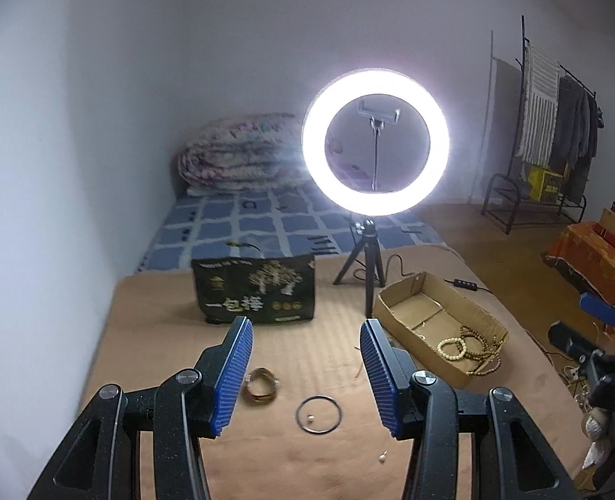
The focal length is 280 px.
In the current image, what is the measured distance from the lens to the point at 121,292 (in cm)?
57.3

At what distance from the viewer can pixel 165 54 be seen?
844mm

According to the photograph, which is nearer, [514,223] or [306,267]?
[306,267]

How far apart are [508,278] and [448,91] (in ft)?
4.45

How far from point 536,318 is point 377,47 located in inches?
69.74

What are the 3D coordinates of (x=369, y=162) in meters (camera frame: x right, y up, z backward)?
(0.425, 0.598, -1.785)

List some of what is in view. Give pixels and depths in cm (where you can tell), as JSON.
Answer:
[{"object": "black printed bag", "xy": [256, 292], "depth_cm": 52.2}, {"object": "cardboard box", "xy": [472, 319], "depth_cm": 50.4}, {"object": "wide brown bangle", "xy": [260, 381]}, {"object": "cream bead bracelet", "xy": [451, 348]}, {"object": "folded quilt", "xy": [240, 156], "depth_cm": 113.3}, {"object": "thin dark ring", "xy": [319, 414]}]

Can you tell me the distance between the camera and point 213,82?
1.29 metres

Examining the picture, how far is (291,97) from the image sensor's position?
143.1 centimetres

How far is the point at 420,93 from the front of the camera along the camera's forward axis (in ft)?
1.22

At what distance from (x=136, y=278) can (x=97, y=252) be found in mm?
141

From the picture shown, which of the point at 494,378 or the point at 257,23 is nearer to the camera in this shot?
the point at 494,378

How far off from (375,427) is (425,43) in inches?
81.84

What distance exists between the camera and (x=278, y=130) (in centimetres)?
110.5

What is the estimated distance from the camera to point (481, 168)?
1949 millimetres

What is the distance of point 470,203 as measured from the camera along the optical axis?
2104mm

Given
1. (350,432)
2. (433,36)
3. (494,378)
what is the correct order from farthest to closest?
1. (433,36)
2. (494,378)
3. (350,432)

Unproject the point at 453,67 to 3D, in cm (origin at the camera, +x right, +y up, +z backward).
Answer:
(106.3, 132.9, -146.3)
